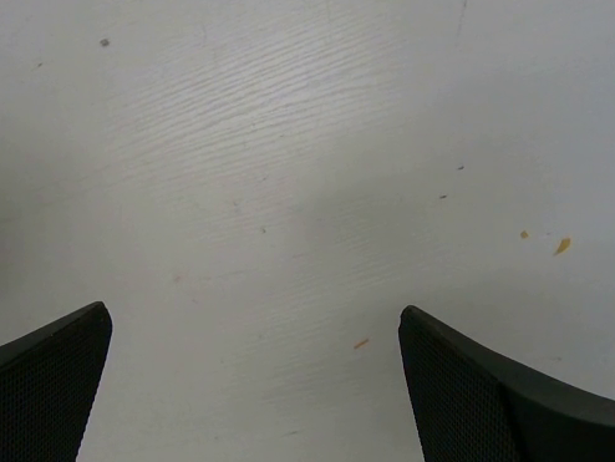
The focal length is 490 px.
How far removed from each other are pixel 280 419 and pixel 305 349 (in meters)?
0.06

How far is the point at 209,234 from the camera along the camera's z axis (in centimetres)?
36.0

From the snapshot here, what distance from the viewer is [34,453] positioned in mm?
97

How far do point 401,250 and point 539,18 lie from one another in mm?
171

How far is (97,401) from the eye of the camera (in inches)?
15.14

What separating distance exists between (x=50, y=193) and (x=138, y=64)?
12.0 centimetres

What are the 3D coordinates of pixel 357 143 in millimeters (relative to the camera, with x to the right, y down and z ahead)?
(34, -60, 343)

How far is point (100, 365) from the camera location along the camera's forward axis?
138 mm

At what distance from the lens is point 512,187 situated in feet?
1.10

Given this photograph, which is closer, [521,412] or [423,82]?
[521,412]

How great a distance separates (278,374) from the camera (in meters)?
0.37

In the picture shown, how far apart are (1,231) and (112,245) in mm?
96

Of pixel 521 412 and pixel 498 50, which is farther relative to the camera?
pixel 498 50

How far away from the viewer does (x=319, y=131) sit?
1.131 feet

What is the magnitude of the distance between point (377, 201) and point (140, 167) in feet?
0.58

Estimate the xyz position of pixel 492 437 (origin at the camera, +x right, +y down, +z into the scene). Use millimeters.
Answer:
(33, 36, 86)

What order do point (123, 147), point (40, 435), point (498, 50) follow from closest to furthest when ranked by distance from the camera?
point (40, 435)
point (498, 50)
point (123, 147)

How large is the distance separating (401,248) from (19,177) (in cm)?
29.6

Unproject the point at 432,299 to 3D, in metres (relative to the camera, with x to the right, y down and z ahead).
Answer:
(0.088, 0.049, 0.350)

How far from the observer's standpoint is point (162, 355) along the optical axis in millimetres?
374

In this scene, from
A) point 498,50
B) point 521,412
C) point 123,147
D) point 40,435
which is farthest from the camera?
point 123,147

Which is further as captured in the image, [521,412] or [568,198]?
[568,198]

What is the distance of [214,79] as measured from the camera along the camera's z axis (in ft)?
1.14
